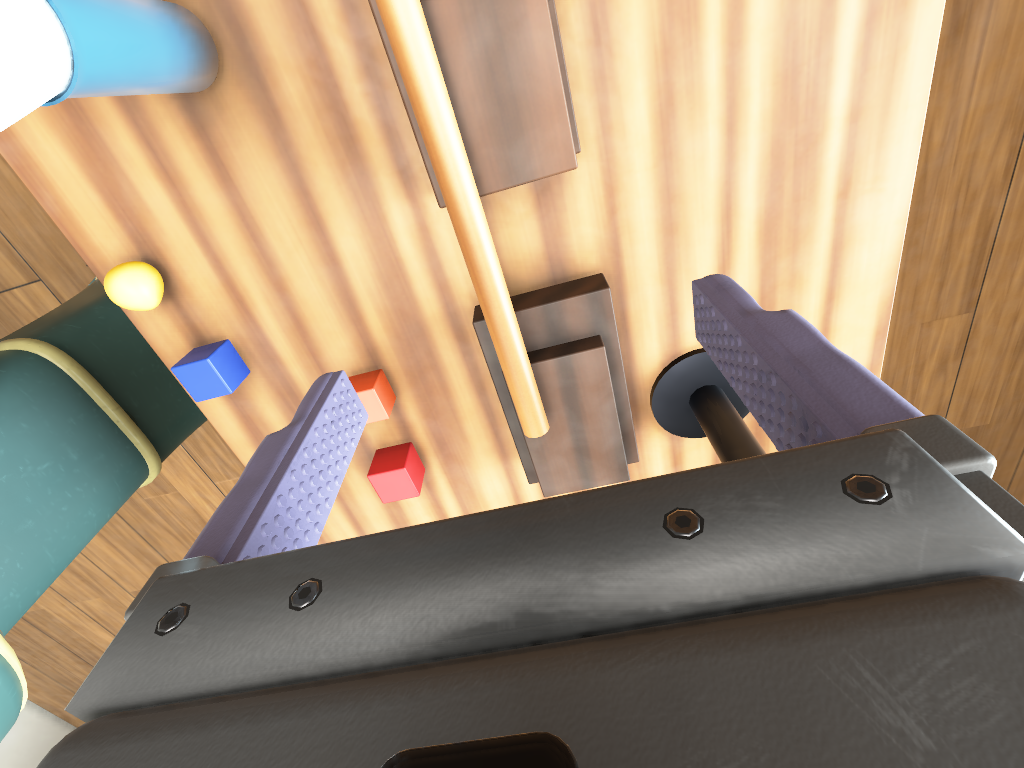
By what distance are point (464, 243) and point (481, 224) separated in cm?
1.7

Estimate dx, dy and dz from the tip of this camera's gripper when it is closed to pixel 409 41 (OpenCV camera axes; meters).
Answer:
(-0.058, -0.180, 0.111)

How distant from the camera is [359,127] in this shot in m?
0.364

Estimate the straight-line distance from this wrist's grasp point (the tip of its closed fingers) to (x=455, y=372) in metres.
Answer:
0.337

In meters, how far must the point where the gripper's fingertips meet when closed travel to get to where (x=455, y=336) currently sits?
0.316

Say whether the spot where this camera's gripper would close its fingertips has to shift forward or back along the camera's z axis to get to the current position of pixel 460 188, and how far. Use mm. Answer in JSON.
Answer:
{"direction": "forward", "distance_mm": 153}

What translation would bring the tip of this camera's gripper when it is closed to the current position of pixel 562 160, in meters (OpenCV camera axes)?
(0.032, -0.140, 0.166)

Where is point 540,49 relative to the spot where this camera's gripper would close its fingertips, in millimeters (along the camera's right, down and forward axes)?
(16, -191, 133)

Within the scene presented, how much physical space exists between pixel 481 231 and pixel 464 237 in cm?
1.2

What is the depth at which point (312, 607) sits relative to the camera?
62mm

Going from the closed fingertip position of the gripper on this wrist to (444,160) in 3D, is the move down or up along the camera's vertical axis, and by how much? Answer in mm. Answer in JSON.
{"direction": "up", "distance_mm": 129}

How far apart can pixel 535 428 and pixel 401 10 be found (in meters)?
0.297

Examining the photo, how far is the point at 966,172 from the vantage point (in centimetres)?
111.1

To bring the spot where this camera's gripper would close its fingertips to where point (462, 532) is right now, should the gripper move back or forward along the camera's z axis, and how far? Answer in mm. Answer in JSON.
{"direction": "back", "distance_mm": 87}

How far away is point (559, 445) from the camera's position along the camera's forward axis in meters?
0.453

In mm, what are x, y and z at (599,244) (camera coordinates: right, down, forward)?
(76, -122, 414)

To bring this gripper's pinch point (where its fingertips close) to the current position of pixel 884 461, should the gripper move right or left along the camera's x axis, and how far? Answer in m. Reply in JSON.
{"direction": "right", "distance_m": 0.043}

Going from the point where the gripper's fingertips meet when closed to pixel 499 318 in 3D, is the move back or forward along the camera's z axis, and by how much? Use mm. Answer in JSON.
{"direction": "forward", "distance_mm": 202}

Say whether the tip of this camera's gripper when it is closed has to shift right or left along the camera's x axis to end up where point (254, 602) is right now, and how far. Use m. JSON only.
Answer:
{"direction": "left", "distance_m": 0.037}

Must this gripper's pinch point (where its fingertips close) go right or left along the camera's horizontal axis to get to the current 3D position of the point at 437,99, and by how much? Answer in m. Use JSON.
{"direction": "left", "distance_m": 0.045}
